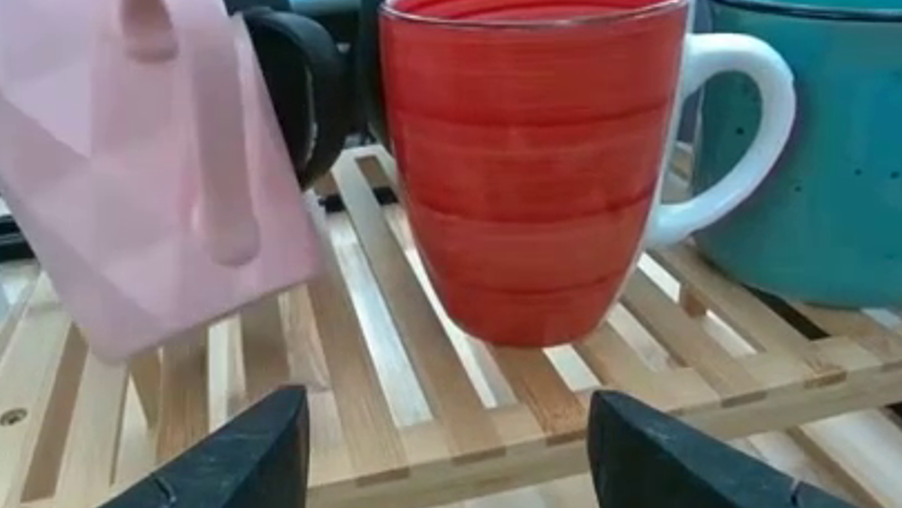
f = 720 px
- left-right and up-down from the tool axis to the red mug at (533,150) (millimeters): 27 to the right; 26 up
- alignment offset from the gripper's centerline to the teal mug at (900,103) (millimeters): 136 to the right; 37 up
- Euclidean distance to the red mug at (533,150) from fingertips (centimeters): 11
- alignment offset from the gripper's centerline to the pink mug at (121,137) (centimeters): 8 to the left; 3 up
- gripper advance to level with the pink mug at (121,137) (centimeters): 9
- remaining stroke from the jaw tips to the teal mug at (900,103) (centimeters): 12
